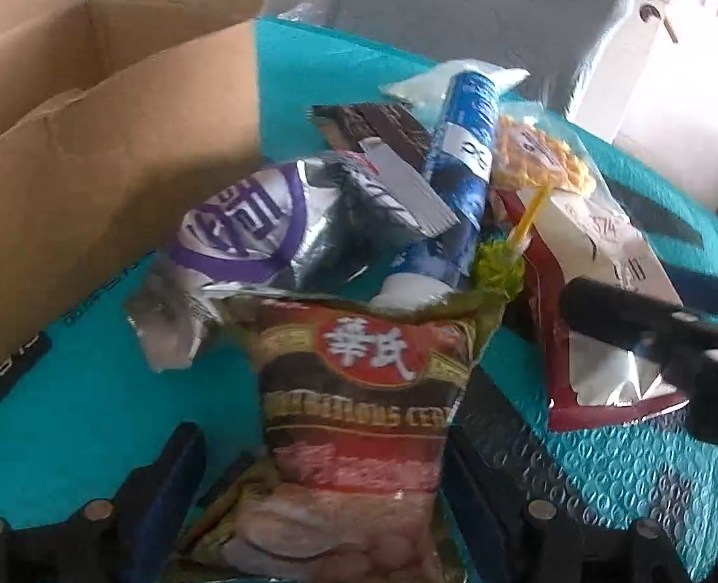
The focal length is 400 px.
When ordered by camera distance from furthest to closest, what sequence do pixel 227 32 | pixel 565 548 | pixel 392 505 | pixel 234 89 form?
pixel 234 89 > pixel 227 32 > pixel 392 505 > pixel 565 548

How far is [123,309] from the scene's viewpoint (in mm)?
140

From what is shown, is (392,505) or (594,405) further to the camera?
(594,405)

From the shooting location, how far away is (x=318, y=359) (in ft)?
0.292

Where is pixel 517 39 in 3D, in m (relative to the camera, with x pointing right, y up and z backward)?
(0.213, 0.329, -0.417)

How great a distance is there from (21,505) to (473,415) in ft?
0.545

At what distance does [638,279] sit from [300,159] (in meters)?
0.148

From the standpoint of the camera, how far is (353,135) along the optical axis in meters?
0.192

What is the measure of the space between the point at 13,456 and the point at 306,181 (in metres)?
0.147

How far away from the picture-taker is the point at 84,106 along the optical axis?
90mm

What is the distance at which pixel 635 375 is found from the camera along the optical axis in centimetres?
12.8

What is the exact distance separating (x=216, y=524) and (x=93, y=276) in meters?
0.114

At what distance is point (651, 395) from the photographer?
128mm

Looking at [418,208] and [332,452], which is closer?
[332,452]

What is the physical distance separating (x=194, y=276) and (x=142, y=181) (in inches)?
2.08

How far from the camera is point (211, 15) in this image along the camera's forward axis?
0.465 feet

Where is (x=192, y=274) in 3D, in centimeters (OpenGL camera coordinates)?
(-5.0, 0.6, -11.4)

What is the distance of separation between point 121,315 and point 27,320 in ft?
0.138

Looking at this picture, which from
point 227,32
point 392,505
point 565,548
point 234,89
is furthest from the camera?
point 234,89

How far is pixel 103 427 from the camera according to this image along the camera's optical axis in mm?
111

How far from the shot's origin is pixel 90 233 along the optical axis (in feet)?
0.408

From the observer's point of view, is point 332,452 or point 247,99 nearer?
point 332,452

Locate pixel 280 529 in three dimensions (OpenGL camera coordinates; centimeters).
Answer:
(-1.6, -5.1, -7.5)
